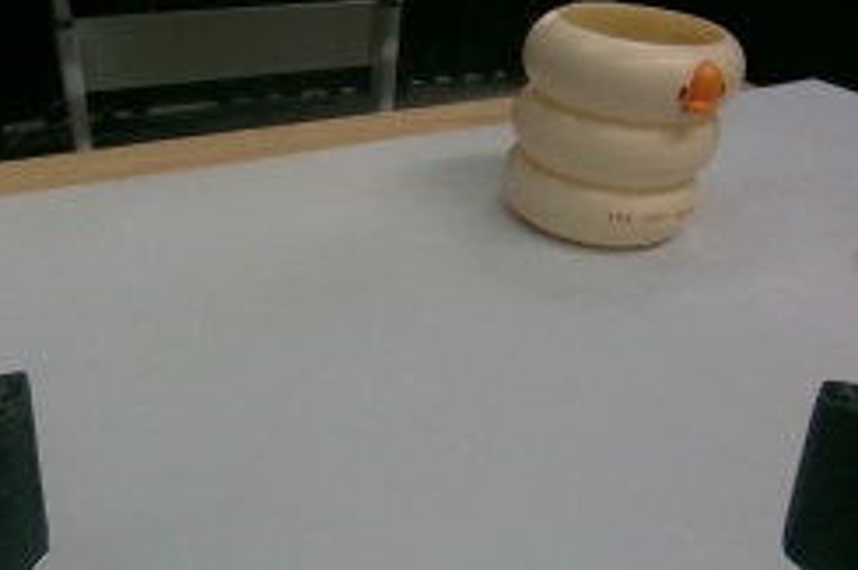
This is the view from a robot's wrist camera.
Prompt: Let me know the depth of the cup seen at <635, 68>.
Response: Estimated at 33.1 centimetres.

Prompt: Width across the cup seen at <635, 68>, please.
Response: Probably around 9.6 centimetres.

